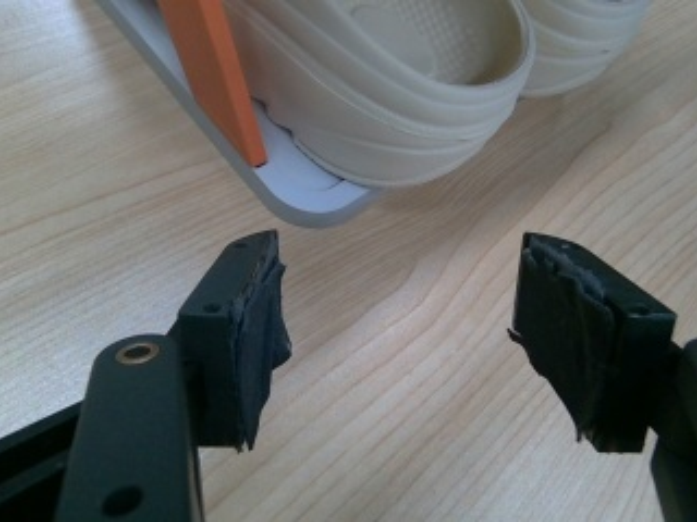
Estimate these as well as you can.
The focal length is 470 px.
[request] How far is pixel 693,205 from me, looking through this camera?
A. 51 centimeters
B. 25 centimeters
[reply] B
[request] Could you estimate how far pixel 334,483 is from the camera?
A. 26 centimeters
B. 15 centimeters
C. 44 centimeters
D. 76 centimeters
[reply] B
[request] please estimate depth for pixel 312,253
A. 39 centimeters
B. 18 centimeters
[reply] B
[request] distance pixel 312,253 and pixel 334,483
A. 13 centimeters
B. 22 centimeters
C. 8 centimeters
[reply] C
